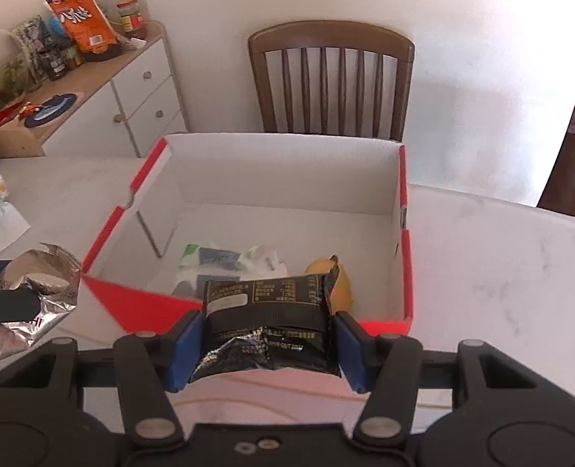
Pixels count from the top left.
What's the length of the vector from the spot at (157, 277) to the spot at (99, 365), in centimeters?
Around 36.0 centimeters.
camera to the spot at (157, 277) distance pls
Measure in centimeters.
Around 42.5 centimeters.
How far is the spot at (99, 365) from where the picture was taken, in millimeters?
Around 82 millimeters.
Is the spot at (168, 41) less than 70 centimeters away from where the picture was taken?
No.
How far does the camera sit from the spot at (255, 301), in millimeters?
Around 141 millimeters.
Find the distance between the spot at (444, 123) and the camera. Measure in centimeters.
Around 107.8 centimeters.
